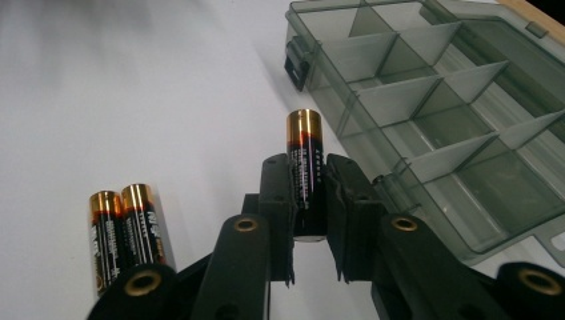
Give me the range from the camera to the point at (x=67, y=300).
130 millimeters
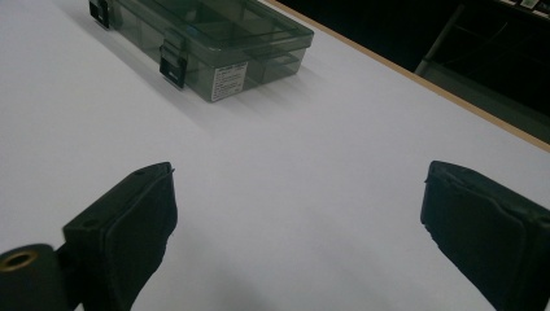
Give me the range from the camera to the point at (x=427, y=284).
162 millimeters
